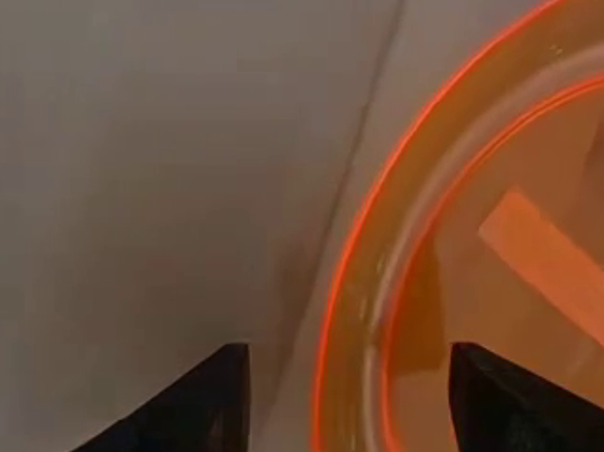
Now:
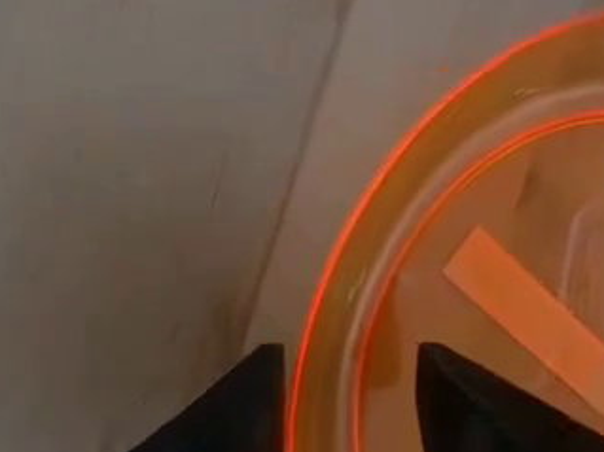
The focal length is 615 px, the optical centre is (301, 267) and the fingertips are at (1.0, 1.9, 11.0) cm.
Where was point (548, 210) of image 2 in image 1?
out of view
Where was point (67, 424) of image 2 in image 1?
[131, 378]
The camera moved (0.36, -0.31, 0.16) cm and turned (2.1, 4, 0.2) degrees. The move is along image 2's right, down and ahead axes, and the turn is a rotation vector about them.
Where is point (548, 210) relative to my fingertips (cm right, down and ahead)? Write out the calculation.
In image 1: out of view, so can't triangulate
Estimated depth ≈ 14.2 cm
Right of the camera = (x - centre x) * depth / focal length = (548 - 301) * 14.2 / 615 = 5.7 cm
Down from the camera = (y - centre y) * depth / focal length = (210 - 267) * 14.2 / 615 = -1.3 cm
From the fingertips = (right, down, depth) - fingertips = (5.7, -1.3, 14.2) - (1.0, 1.9, 11.0) = (4.7, -3.2, 3.2) cm
If I closed now, would that point be between the fingertips? no
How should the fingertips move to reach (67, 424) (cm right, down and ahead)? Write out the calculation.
In image 1: (131, 378)
Lens distortion: small
Corrected for the turn = (131, 378) rotated by (-2.1, -4, -0.2) degrees = (83, 405)
Shift in y = 405 - 424 = -19 px
Pixels from centre = 405 - 267 = 138 px
Depth = (focal length * move down - pixels from centre * move ahead) / shift = (615 * (-0.31) - 138 * 0.16) / (-19) = (-190.65 - 22.08) / (-19) = -212.73 / (-19) = 11.2 cm
Right of the camera = (x - centre x) * depth / focal length = (67 - 301) * 11.2 / 615 = -4.3 cm
Down from the camera = (y - centre y) * depth / focal length = (424 - 267) * 11.2 / 615 = 2.9 cm
From the fingertips = (right, down, depth) - fingertips = (-4.3, 2.9, 11.2) - (1.0, 1.9, 11.0) = (-5.3, 1.0, 0.2) cm
If I closed now, would that point be between the fingertips? no
